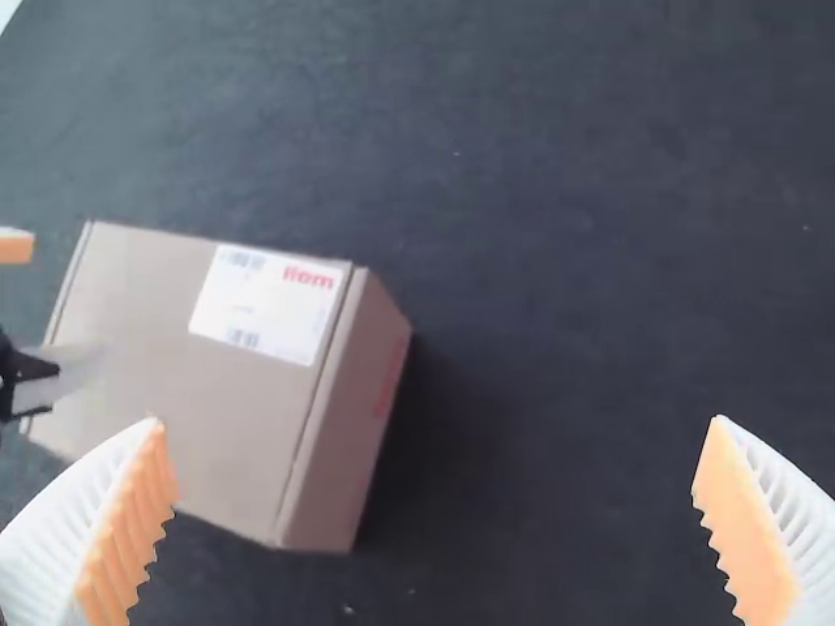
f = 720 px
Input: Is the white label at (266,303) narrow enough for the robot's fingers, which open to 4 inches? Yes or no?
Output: Yes
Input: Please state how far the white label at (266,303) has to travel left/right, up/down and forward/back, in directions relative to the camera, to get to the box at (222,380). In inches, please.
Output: Left: 0.8 inches, down: 1.3 inches, back: 0.3 inches
